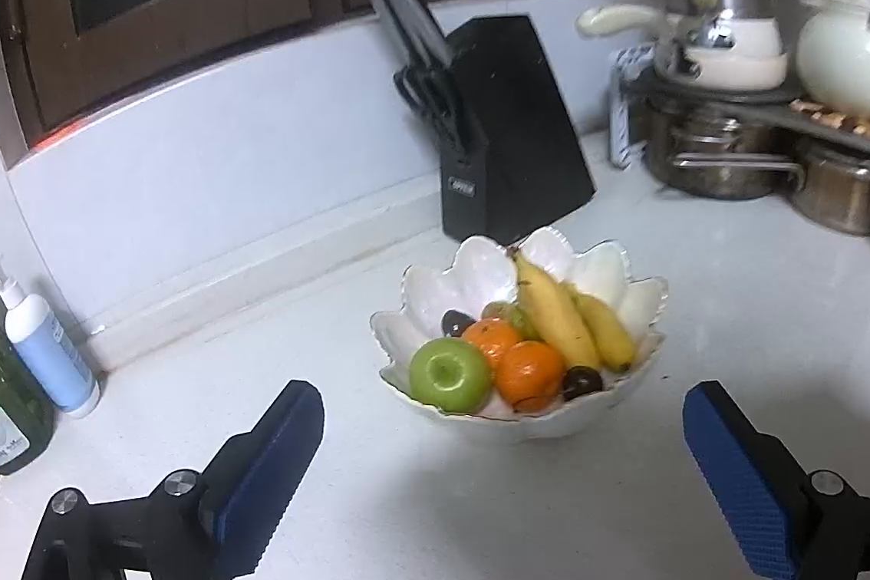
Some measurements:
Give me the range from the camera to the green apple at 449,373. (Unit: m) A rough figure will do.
0.27 meters

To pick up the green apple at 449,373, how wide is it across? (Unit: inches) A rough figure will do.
2 inches

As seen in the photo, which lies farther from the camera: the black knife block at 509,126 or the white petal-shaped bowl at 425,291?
The black knife block

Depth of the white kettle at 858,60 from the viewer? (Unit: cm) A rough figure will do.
34 centimeters

